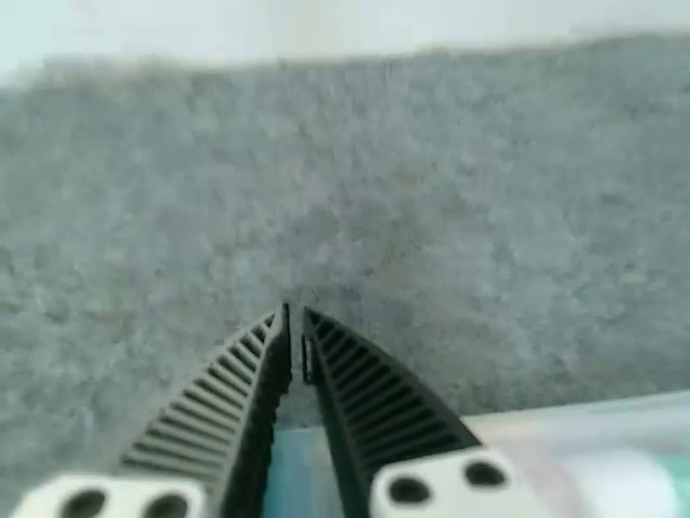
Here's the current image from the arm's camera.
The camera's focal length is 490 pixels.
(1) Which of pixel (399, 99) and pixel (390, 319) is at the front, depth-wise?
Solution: pixel (390, 319)
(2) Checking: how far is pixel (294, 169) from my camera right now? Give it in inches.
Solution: 7.2 in
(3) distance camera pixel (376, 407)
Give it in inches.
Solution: 3.7 in
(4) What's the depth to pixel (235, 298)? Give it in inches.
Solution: 6.2 in
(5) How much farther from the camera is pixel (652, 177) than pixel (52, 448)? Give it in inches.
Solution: 2.2 in
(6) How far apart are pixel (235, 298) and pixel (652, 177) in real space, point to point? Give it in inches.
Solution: 6.5 in
